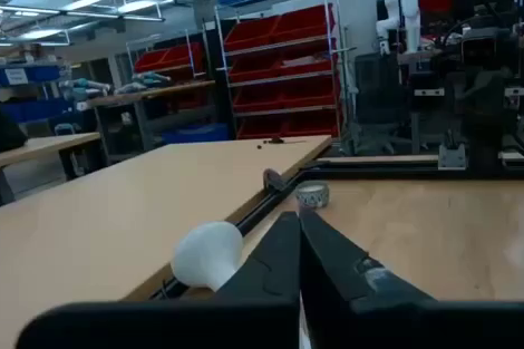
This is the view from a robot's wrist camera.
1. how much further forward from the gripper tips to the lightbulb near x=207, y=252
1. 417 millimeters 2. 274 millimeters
2
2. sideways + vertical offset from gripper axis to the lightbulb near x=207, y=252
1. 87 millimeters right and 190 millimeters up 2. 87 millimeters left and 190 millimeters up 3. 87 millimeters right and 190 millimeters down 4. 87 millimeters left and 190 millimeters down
4
